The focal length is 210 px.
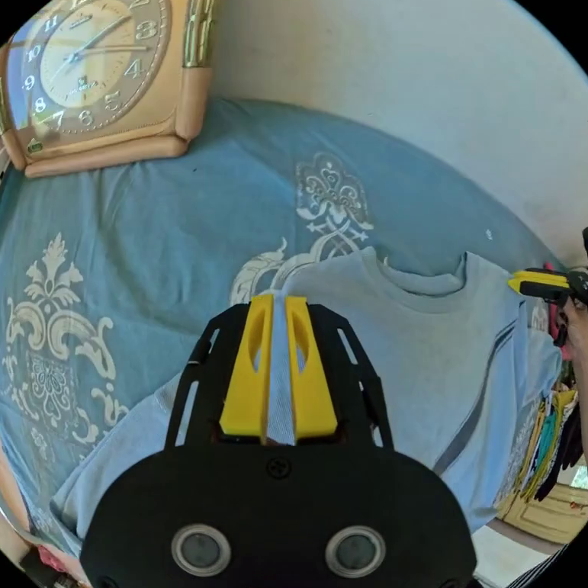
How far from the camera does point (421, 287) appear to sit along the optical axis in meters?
0.247

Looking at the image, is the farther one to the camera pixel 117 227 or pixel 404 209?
pixel 404 209

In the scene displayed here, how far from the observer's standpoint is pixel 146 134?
0.553 feet

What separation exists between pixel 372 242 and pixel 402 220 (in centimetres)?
6.8

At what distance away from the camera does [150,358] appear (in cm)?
17.1

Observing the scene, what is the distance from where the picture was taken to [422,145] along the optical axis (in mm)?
300

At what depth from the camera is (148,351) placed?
0.562ft

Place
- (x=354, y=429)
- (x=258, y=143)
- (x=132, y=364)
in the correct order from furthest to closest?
(x=258, y=143)
(x=132, y=364)
(x=354, y=429)

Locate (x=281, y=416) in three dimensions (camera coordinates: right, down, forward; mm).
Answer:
(-10, 117, 185)

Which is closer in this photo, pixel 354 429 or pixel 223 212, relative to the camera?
pixel 354 429

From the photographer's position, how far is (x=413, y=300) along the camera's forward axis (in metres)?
0.242

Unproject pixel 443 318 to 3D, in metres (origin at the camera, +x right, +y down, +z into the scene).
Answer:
(0.203, 0.030, 0.250)

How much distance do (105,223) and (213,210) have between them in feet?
0.432

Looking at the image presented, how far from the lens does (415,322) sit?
0.781 feet

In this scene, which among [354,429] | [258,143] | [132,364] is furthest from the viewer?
[258,143]

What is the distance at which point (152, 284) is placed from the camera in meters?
0.182

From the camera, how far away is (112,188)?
18.3 cm

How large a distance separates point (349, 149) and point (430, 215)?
0.153 meters

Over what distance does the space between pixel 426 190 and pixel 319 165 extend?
186 mm

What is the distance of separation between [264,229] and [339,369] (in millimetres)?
174

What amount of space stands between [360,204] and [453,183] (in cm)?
25.5

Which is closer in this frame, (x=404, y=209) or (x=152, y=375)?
(x=152, y=375)

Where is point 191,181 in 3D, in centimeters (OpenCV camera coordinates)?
(-11.3, -12.9, 20.7)
